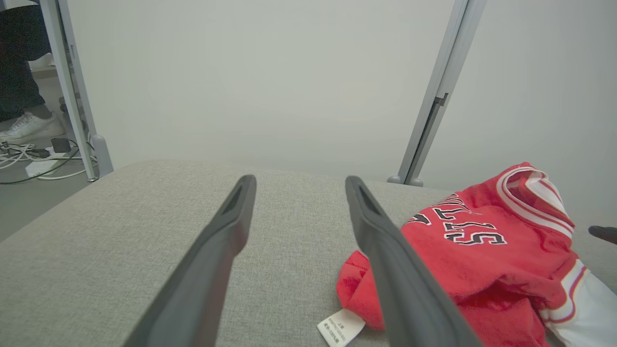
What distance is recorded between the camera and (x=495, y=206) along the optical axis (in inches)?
13.23

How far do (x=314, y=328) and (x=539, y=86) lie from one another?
800mm

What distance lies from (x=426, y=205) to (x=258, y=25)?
56.5cm

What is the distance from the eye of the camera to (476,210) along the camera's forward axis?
0.330m

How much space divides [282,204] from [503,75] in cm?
66.2

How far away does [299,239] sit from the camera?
271mm

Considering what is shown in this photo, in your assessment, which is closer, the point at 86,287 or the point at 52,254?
the point at 86,287

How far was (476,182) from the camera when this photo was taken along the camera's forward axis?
73.2 cm

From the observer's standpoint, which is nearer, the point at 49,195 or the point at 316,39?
the point at 316,39

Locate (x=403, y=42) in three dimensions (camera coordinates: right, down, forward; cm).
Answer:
(23.7, -30.4, 58.2)

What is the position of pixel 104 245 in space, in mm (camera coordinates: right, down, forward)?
(-212, 84, 239)

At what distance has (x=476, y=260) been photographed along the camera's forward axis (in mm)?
190

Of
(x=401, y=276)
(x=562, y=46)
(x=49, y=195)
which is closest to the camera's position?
(x=401, y=276)

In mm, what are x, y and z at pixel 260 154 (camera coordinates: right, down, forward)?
(-152, -33, 750)

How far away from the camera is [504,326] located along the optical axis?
0.172 meters

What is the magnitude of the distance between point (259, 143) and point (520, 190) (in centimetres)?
61.8

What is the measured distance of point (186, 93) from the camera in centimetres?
68.5

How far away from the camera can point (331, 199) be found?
361mm

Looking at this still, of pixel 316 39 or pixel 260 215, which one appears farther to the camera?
pixel 316 39

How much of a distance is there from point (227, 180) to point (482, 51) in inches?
26.42

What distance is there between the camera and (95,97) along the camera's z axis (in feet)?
2.353

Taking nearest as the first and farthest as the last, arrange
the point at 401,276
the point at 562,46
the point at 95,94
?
1. the point at 401,276
2. the point at 562,46
3. the point at 95,94

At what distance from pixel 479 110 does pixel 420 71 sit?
0.204 m
